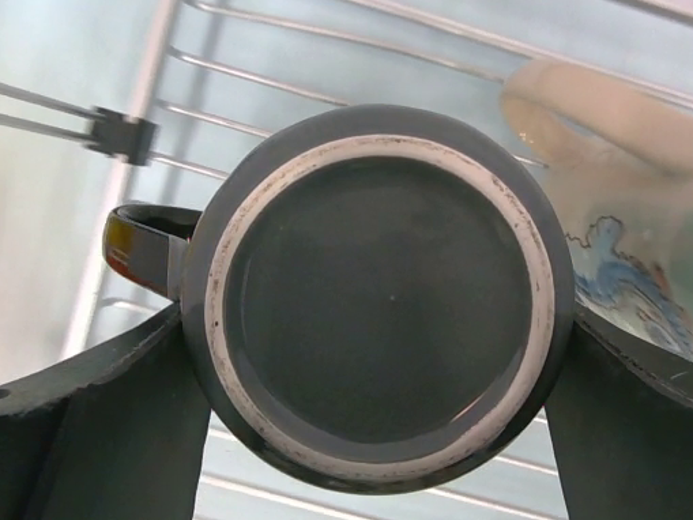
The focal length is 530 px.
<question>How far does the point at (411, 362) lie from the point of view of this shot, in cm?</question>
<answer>Around 10.8 cm.</answer>
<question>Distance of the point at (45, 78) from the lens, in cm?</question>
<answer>Around 28.7 cm.</answer>
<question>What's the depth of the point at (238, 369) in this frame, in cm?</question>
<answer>Around 10.7 cm.</answer>
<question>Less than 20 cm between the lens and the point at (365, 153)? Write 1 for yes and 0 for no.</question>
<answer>1</answer>
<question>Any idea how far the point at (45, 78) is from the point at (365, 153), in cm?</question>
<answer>Around 25.8 cm.</answer>
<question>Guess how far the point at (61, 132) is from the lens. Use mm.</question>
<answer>Around 268 mm.</answer>
